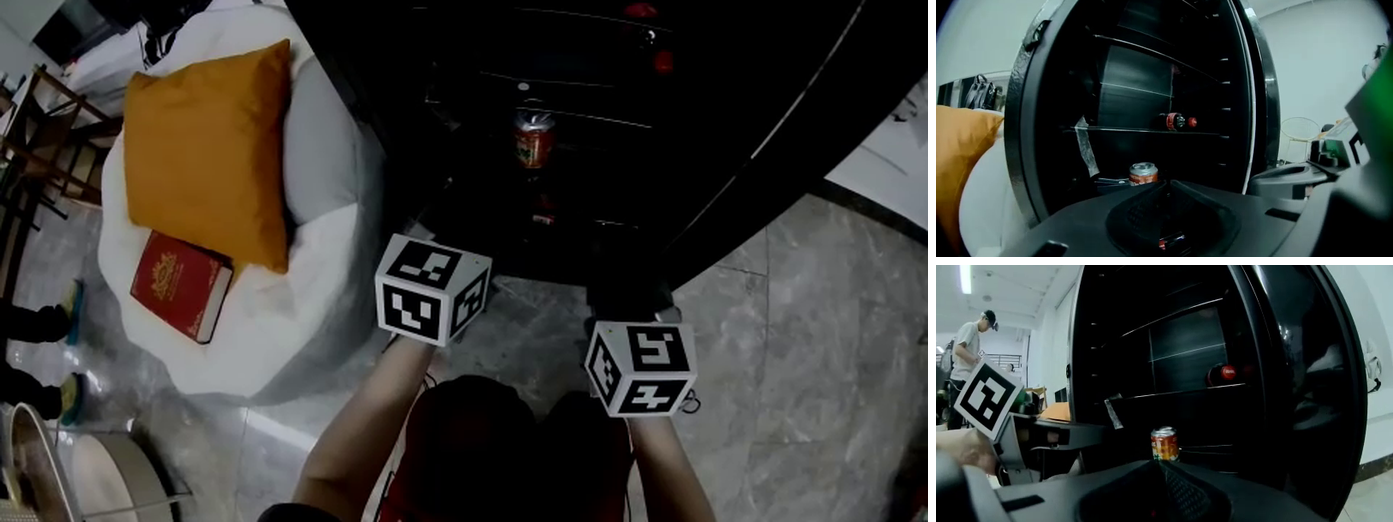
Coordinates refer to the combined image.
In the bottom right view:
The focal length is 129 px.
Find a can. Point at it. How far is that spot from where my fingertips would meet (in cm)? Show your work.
Where the fingertips would meet: pixel (1154, 460), depth ≈ 10.7 cm
Can: pixel (1164, 444), depth ≈ 27.7 cm
Forward = object depth - fingertip depth = 27.7 - 10.7 = 17.0 cm
Right of the fingertips ≈ 1.2 cm
Down from the fingertips ≈ 4.5 cm
Straight-line distance = √(forward² + right² + down²) = √(17.0² + 1.2² + 4.5²) = 17.6 cm
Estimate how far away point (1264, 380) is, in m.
0.10
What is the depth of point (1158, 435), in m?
0.28
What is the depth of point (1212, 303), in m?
0.18
